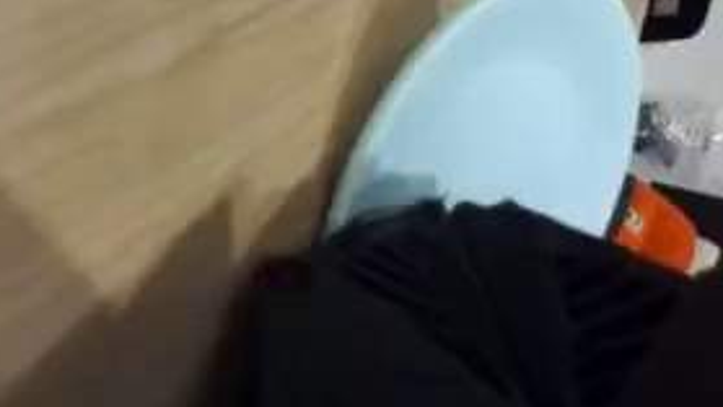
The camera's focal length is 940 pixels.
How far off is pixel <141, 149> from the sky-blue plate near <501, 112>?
Approximately 11.8 centimetres.

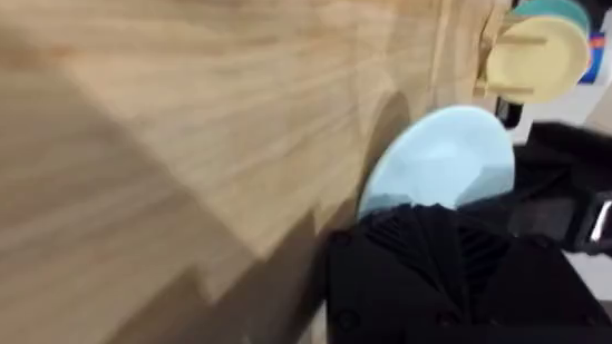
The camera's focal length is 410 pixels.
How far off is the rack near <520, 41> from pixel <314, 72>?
Approximately 47.1 centimetres.

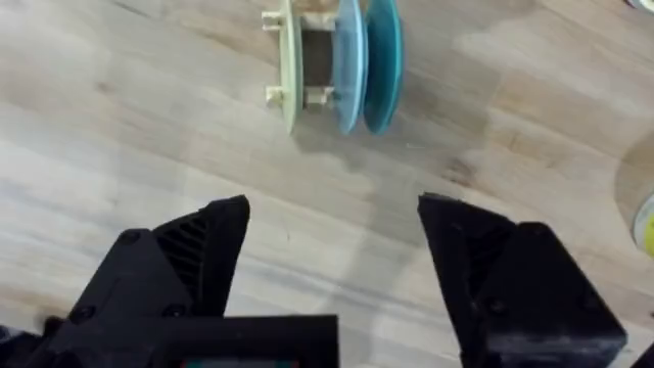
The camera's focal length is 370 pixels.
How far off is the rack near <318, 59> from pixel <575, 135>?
Approximately 28.3 centimetres.

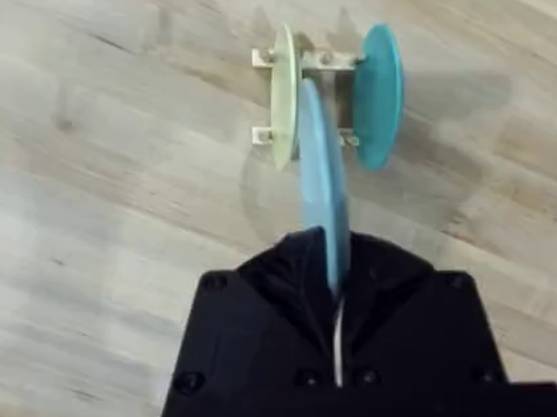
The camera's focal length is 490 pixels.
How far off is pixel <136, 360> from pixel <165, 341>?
Approximately 3.5 centimetres.

